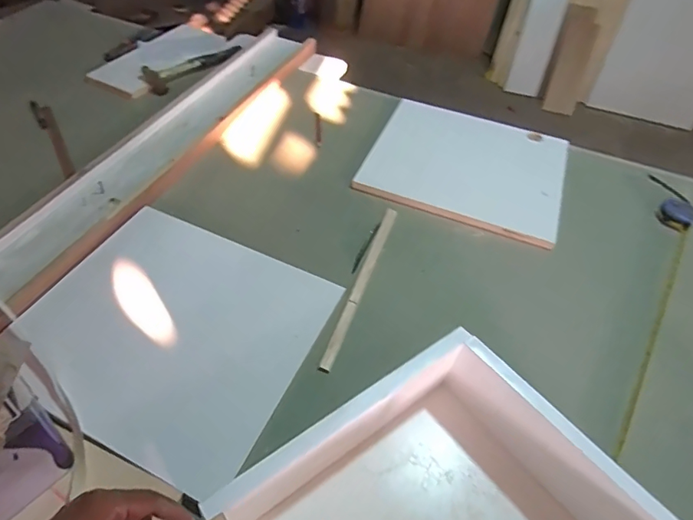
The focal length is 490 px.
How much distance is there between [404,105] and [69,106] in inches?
32.90

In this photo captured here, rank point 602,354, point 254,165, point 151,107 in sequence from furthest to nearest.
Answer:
point 151,107
point 254,165
point 602,354

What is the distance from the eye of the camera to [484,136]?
1216 mm

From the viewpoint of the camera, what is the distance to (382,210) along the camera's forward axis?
1015mm

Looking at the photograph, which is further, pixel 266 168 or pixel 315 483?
pixel 266 168

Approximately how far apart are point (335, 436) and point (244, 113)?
86.8cm

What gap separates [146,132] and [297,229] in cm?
43.0

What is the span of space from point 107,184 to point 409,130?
69.3cm

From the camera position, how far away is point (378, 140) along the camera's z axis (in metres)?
1.153

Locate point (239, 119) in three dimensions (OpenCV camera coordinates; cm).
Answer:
(-26.1, -34.2, 117.0)

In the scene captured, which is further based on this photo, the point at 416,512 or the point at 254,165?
the point at 254,165

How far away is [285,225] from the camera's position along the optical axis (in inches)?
38.59

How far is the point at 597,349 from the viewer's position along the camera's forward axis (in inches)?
33.03

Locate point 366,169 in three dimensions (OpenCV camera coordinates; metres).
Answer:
(0.041, -0.199, 1.088)

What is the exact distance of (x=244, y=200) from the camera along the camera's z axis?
100.4 cm

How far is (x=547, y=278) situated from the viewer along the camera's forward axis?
36.69 inches

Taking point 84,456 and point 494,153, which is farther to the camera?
point 494,153

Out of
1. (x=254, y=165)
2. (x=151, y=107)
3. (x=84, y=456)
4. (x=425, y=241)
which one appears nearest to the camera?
(x=84, y=456)

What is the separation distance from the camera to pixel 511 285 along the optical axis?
3.065 feet

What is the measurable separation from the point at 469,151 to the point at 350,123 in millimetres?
293

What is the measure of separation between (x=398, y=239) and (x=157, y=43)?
101.8 cm

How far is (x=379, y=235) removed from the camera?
0.949m

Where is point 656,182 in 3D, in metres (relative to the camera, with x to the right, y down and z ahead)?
(0.702, -0.176, 1.185)
